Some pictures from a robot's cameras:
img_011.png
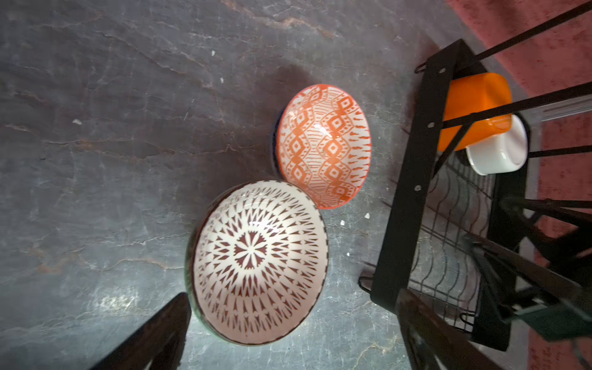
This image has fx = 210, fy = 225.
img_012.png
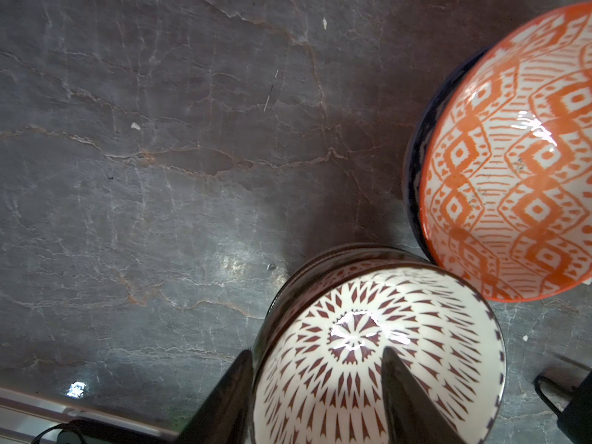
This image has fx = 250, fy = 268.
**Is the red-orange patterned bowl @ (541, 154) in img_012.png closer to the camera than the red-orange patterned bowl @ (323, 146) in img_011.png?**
yes

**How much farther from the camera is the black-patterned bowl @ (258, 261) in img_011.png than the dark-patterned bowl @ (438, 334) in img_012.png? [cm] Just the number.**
6.2

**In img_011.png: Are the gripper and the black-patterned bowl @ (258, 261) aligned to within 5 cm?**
no

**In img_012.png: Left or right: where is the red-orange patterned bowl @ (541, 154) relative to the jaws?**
right

